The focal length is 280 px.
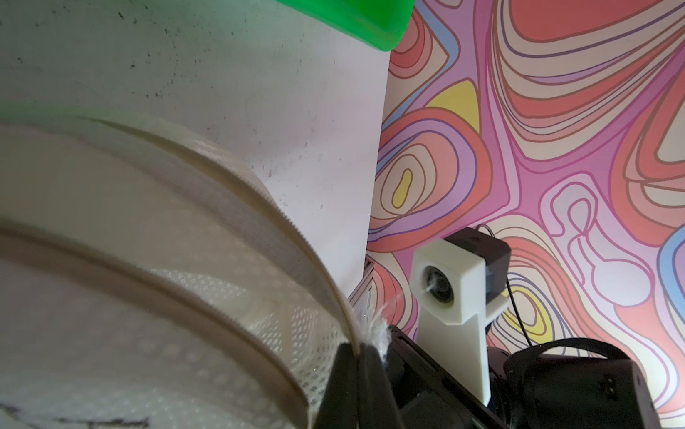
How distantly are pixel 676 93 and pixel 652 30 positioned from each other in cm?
9.5

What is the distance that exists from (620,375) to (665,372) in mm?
574

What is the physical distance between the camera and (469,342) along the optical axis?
0.154 meters

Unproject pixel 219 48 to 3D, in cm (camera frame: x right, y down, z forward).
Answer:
(-9.0, -11.5, 20.7)

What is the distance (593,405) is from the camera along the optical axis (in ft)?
0.550

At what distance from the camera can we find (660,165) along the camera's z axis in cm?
41.2

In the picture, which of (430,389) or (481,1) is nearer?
(430,389)

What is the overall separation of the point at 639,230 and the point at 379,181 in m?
0.483

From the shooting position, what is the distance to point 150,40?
0.549 feet

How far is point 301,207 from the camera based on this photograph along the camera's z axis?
0.362 metres

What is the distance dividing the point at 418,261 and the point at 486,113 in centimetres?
47.4

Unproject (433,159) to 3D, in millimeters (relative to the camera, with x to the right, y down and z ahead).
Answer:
(197, -112, 586)

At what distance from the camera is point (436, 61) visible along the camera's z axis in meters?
0.526

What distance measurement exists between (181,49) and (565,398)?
1.080 feet

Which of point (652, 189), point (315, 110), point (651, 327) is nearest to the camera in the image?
point (315, 110)

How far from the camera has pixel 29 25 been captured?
0.127 metres

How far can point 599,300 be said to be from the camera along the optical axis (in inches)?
20.10

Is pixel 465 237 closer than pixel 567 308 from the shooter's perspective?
Yes

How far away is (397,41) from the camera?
244mm

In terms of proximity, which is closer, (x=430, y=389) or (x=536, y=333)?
(x=430, y=389)

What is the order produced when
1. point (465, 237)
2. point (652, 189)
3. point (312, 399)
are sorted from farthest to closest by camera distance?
point (652, 189)
point (465, 237)
point (312, 399)

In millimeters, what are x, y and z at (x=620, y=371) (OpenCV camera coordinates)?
(173, 91, 166)

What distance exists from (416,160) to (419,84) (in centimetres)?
14.7
